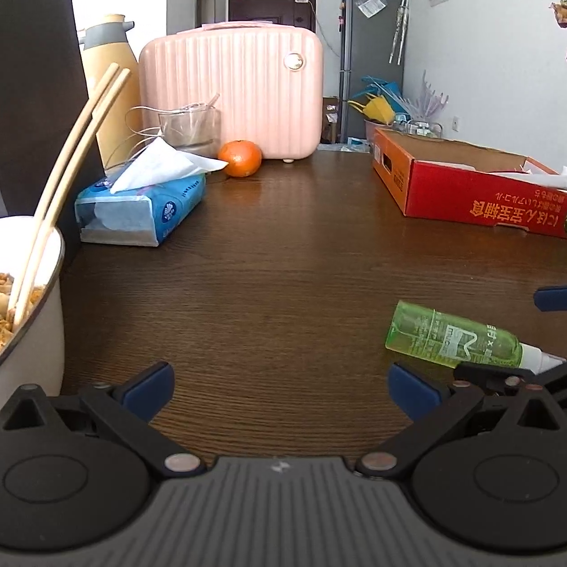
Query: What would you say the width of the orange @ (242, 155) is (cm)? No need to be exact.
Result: 6
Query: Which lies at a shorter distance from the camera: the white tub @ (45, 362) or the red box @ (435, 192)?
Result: white tub
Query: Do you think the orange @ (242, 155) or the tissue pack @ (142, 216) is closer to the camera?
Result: tissue pack
